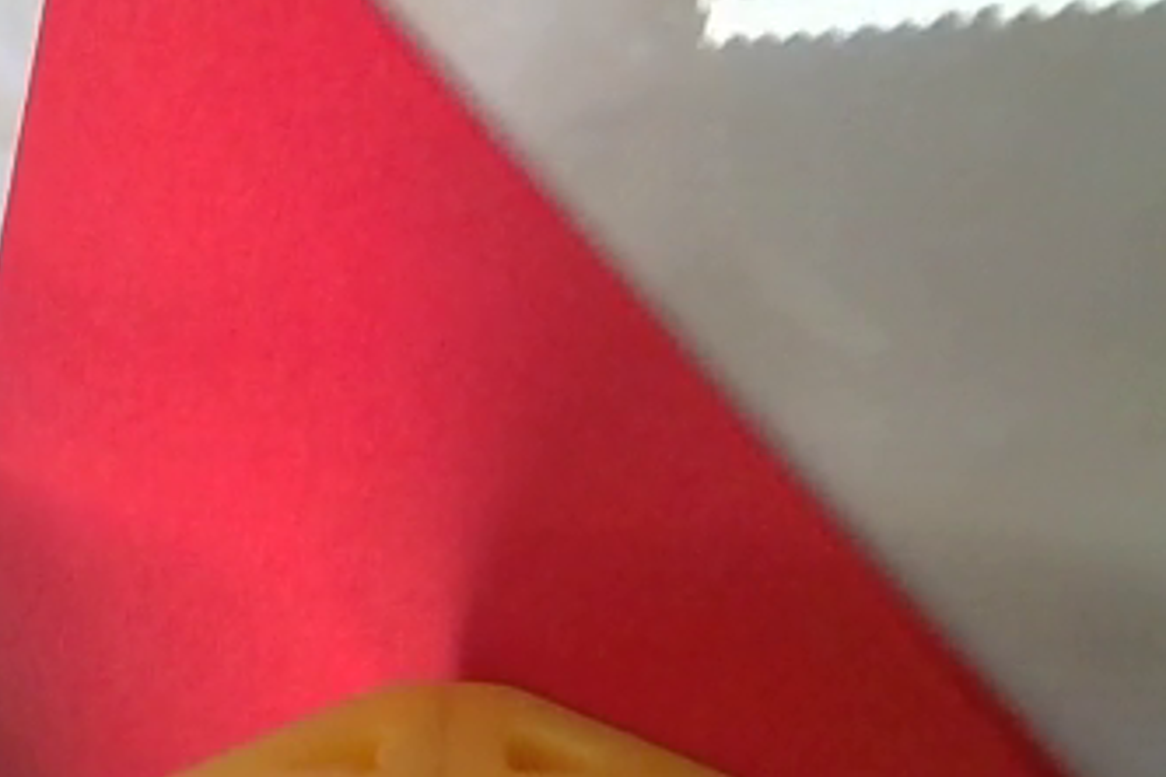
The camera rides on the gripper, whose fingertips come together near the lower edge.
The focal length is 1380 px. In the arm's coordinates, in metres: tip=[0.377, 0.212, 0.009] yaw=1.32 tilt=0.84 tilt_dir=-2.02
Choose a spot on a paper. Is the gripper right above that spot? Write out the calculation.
Paper: at (274, 393)
Going straight down, the gripper lands at: (455, 751)
Error right in the picture ≈ -0.018 m
Error up in the picture ≈ 0.020 m
Picture right, in the arm's axes = (cos(yaw), sin(yaw)) = (cos(1.32), sin(1.32)) = (0.248, 0.969)
Picture up, in the arm's axes = (-sin(yaw), cos(yaw)) = (-0.969, 0.248)
Move = error right × picture right + error up × picture up = -0.018 × (0.248, 0.969) + 0.020 × (-0.969, 0.248) = (-0.024, -0.012) m
Target = tip + move = (0.377, 0.212) + (-0.024, -0.012) = (0.353, 0.200) m
Length of the move = √((-0.024)² + (-0.012)²) = 0.027 m
Lined up (within 0.02 m)? 0.027 ≥ 0.02, so no
